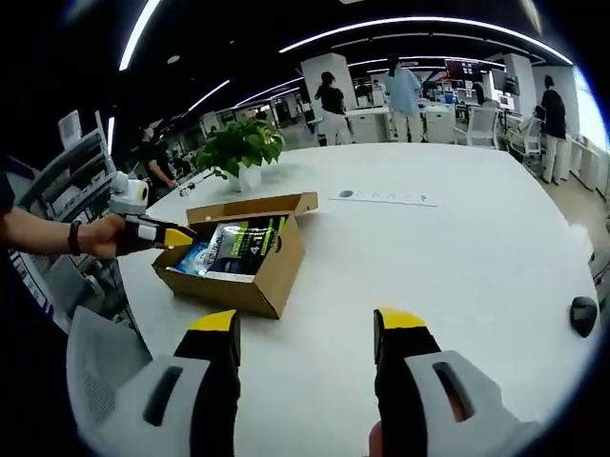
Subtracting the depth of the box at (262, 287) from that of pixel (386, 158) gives 46.9 cm.
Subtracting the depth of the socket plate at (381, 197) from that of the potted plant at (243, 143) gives 19.1 cm.
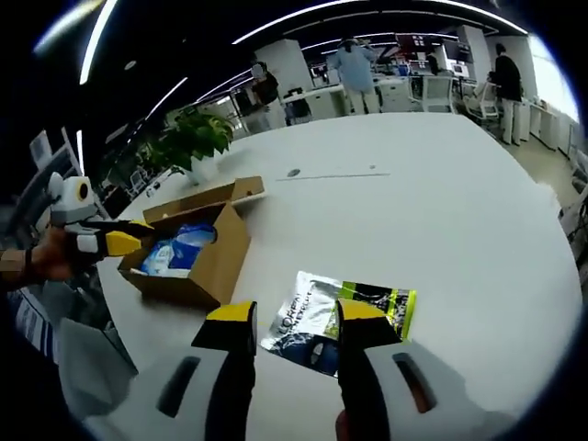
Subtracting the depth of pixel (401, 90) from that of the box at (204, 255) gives -171.6 cm.
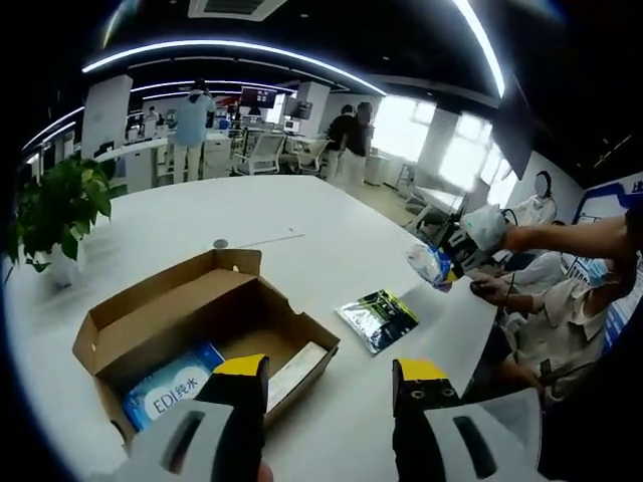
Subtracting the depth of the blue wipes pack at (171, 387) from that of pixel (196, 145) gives 163.3 cm.
